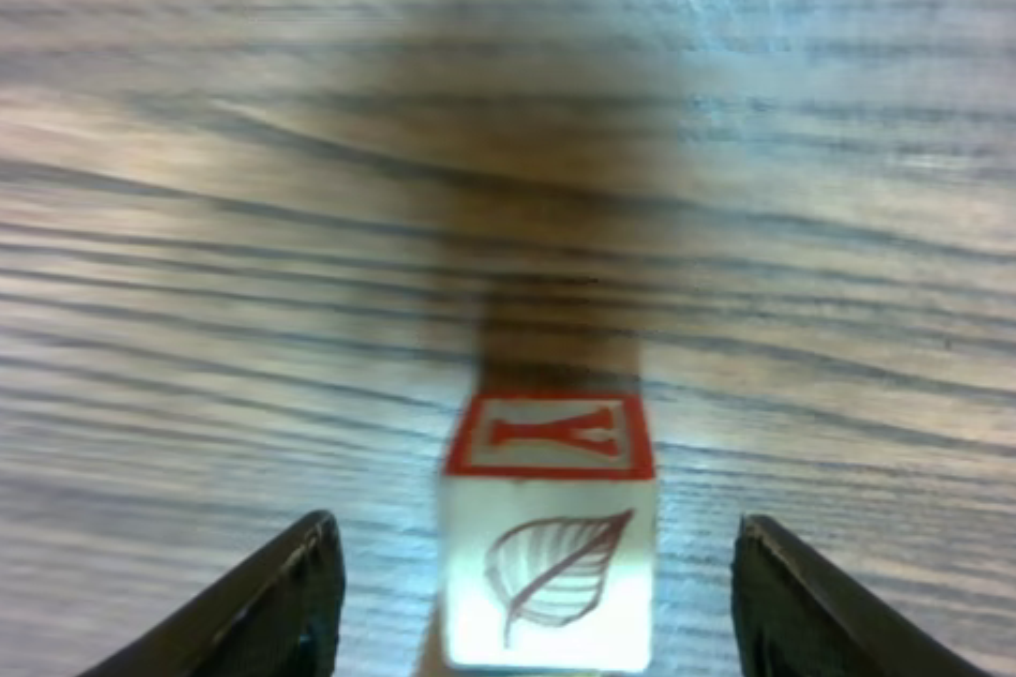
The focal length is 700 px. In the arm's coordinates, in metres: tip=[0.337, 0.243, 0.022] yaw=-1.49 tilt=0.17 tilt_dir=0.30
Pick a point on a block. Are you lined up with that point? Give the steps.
Block: at (547, 480)
Spot straight below the gripper: (532, 551)
Offset right in the picture: about 0.002 m
Offset up in the picture: about 0.011 m
Picture right, in the arm's axes = (cos(yaw), sin(yaw)) = (cos(-1.49), sin(-1.49)) = (0.081, -0.997)
Picture up, in the arm's axes = (-sin(yaw), cos(yaw)) = (0.997, 0.081)
Move = offset right * picture right + offset up * picture up = 0.002 * (0.081, -0.997) + 0.011 * (0.997, 0.081) = (0.011, -0.001) m
Goal = tip + move = (0.337, 0.243) + (0.011, -0.001) = (0.348, 0.242) m
Length of the move = sqrt(0.011^2 + (-0.001)^2) = 0.011 m
Lined up (within 0.02 m)? 0.011 < 0.02, so yes
